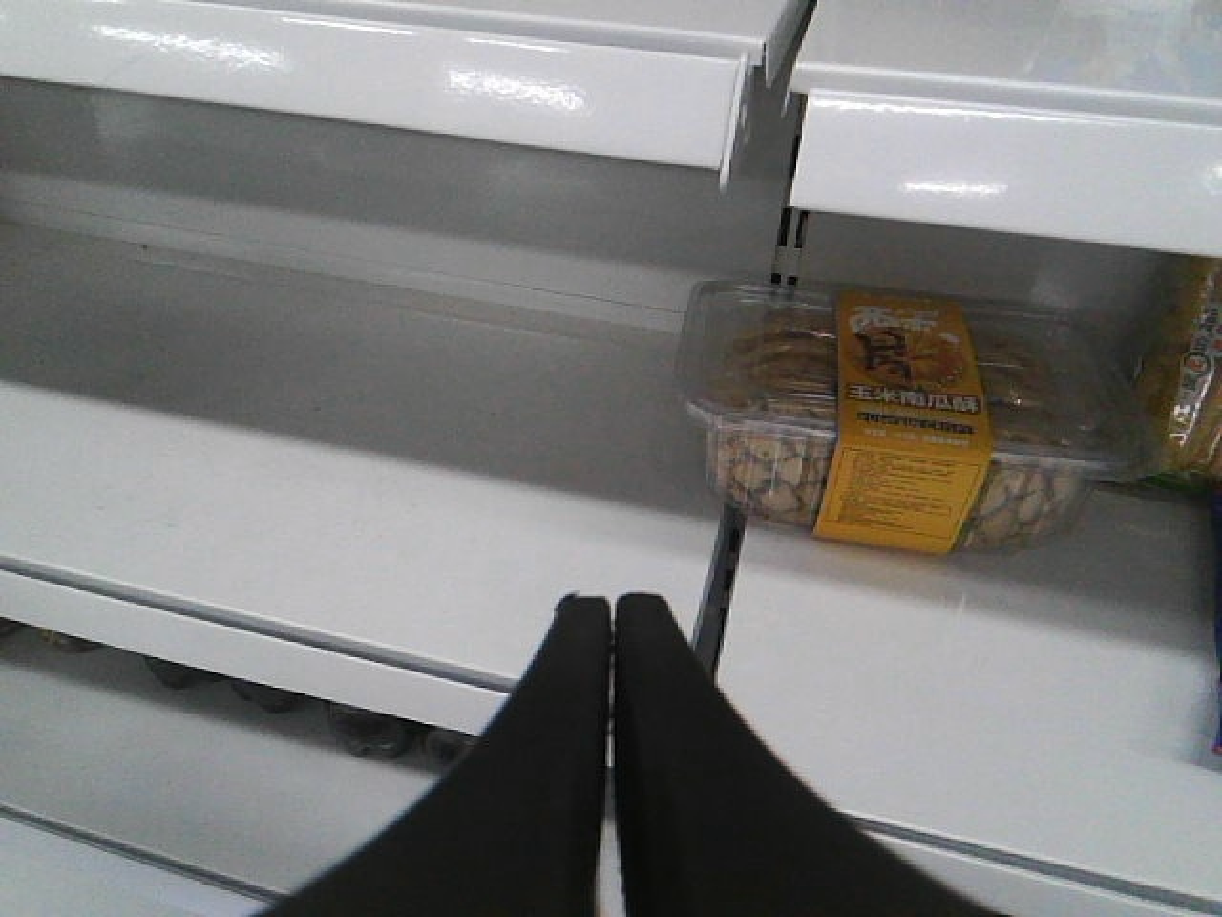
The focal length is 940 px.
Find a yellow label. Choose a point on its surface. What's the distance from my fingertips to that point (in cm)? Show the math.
Where the fingertips would meet: at (613, 660), depth ≈ 12.0 cm
Yellow label: at (907, 421), depth ≈ 46.9 cm
Ahead = object depth − fingertip depth = 46.9 − 12.0 = 34.9 cm
Right of the fingertips ≈ 14.6 cm
Down from the fingertips ≈ -3.2 cm
Straight-line distance = √(ahead² + right² + down²) = √(34.9² + 14.6² + (-3.2)²) = 38.0 cm
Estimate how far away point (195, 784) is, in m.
0.739
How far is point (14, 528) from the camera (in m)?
0.532
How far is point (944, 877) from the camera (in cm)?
38.8
